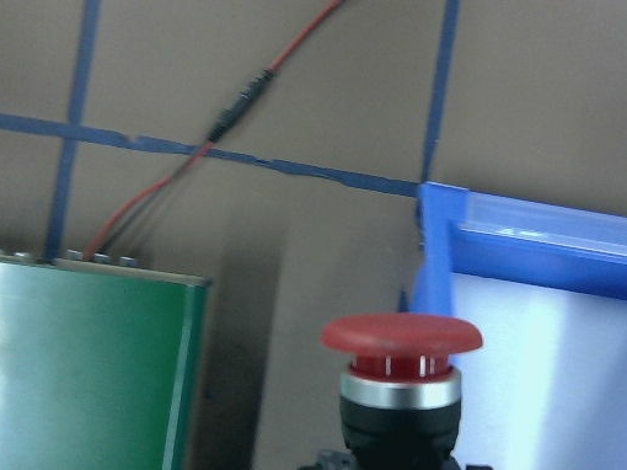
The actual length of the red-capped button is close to 3.8 cm.
